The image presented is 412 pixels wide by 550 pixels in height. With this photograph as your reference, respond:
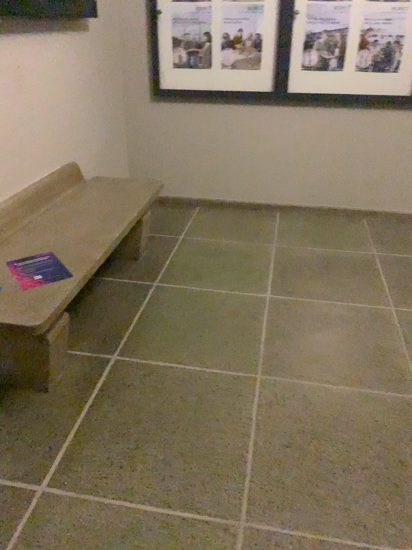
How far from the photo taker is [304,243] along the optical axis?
3256 mm

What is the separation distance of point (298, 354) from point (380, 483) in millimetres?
702

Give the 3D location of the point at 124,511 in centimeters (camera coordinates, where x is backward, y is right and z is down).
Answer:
(-146, -26, 77)

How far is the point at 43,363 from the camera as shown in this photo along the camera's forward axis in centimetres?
187

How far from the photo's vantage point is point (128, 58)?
348cm

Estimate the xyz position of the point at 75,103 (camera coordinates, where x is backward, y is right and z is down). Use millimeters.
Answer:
(-2834, -808, -1029)

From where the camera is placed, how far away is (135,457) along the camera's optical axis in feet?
5.39

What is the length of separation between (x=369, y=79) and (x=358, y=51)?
0.67ft

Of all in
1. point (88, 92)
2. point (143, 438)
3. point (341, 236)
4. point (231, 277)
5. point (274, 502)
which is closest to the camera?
point (274, 502)

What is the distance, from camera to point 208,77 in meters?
3.44

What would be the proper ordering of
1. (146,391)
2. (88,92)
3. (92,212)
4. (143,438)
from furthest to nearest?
(88,92) > (92,212) > (146,391) > (143,438)

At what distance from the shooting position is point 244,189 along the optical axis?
3.80 m

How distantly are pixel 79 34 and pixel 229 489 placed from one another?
2.65 meters

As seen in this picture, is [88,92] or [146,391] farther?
[88,92]

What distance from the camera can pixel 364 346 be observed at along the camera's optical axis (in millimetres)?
2219

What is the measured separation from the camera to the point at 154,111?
363cm

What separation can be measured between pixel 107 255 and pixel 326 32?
2218mm

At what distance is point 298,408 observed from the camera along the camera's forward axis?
186cm

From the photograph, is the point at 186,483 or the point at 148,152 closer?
the point at 186,483

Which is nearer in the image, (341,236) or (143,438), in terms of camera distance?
(143,438)

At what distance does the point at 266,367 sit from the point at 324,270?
103 cm

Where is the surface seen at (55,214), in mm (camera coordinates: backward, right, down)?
(-2461, -805, -292)

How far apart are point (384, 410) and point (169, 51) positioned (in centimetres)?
286
